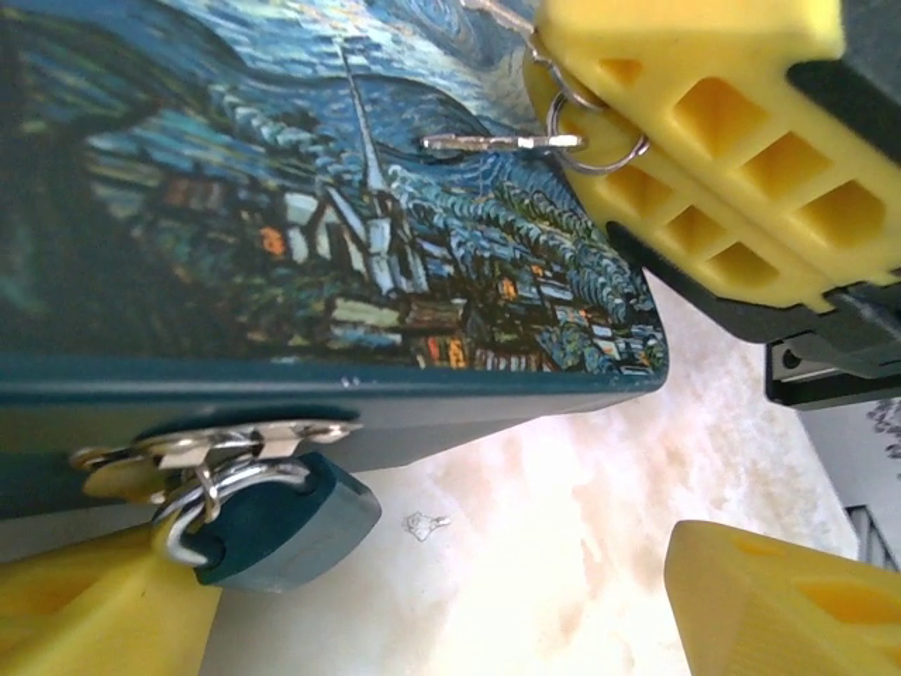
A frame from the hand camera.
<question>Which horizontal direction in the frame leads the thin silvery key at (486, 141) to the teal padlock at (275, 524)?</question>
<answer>Left</answer>
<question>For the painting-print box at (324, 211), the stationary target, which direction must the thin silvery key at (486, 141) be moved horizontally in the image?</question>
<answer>Left</answer>
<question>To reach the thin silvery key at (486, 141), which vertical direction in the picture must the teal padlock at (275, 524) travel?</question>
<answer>Up</answer>
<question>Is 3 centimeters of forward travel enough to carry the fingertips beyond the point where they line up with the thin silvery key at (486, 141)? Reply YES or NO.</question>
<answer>YES</answer>
